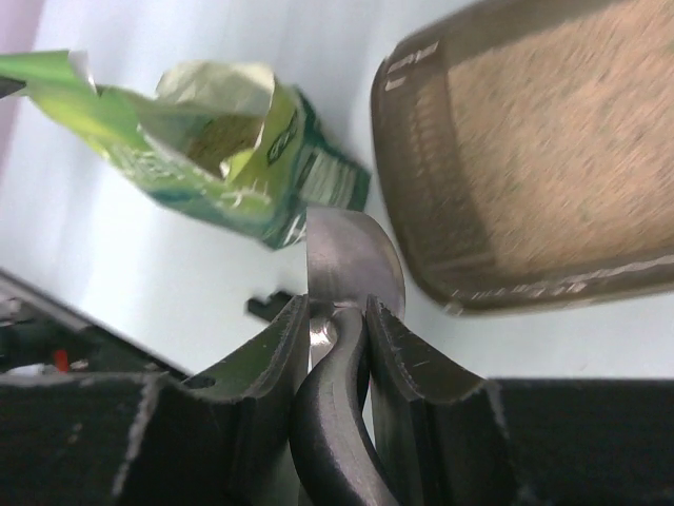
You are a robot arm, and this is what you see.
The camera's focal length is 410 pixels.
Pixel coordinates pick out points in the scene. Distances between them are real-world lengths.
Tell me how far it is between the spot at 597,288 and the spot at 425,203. 141 mm
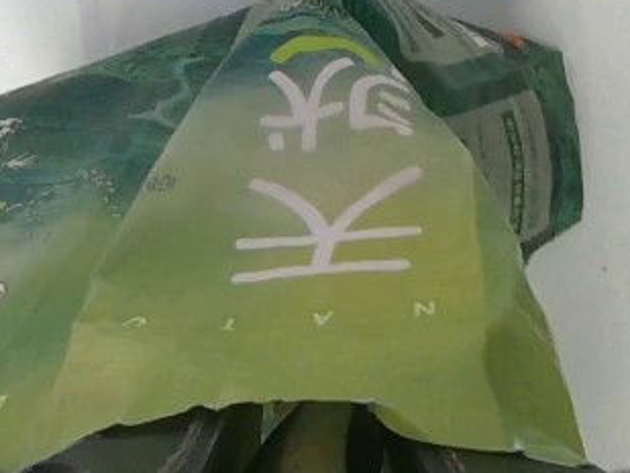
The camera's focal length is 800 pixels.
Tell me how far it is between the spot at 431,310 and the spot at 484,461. 31 mm
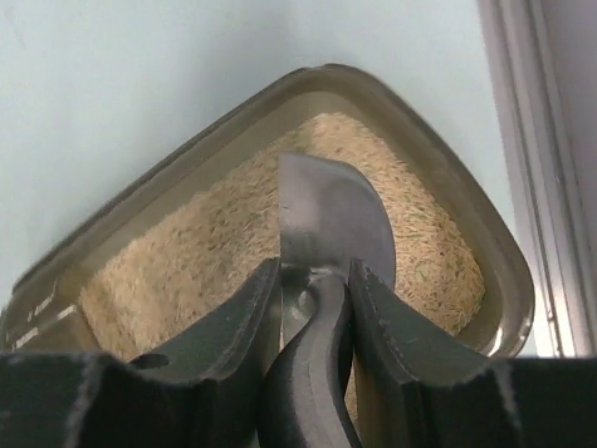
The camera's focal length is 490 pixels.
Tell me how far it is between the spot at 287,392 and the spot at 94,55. 447 mm
